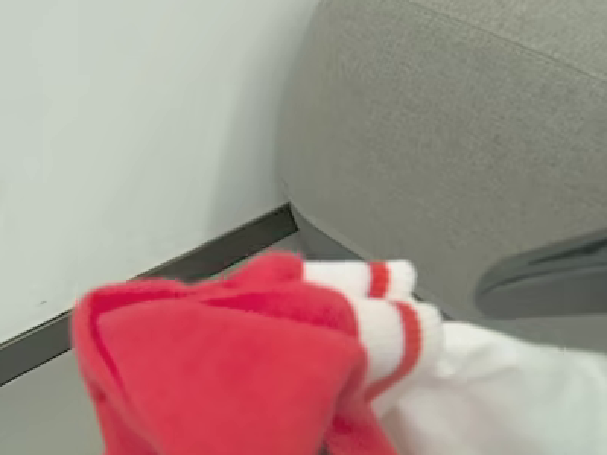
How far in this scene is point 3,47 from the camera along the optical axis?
0.526 meters

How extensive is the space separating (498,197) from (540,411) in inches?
18.22

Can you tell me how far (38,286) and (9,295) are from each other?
0.028 meters

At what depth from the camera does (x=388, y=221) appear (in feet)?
2.092

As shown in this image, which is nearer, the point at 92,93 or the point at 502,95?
the point at 502,95

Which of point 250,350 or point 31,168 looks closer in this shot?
point 250,350

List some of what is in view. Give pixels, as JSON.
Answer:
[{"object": "clothing", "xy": [210, 387]}]

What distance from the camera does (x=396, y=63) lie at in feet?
1.911

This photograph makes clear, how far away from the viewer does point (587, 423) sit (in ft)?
0.319

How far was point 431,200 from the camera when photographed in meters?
0.591

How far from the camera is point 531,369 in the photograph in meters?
0.097

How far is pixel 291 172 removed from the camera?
2.398ft

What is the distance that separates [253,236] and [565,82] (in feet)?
1.367

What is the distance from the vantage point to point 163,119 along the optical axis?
26.03 inches

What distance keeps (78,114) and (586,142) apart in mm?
372

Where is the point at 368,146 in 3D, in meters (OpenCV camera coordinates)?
(0.052, -0.063, 0.622)

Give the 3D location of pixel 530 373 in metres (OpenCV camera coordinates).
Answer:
(0.029, 0.019, 0.096)
